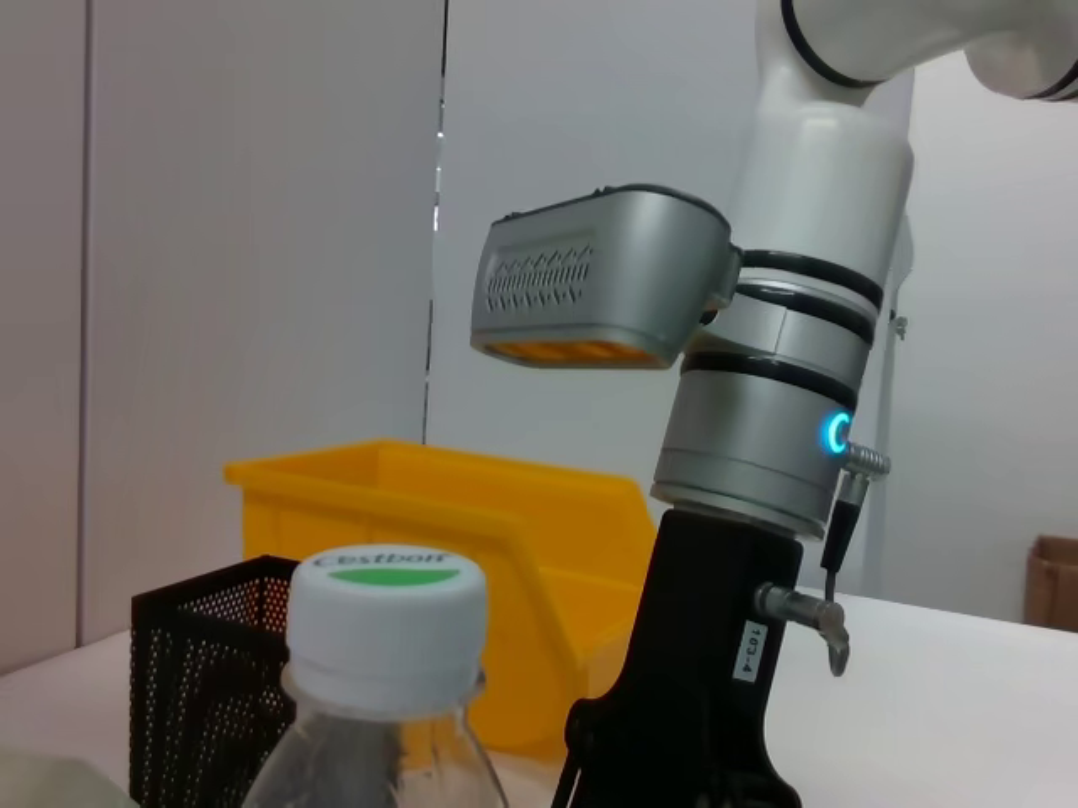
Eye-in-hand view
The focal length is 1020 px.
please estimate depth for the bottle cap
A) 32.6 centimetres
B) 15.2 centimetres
B
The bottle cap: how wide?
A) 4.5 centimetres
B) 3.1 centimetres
B
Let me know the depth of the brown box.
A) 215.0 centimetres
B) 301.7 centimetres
A
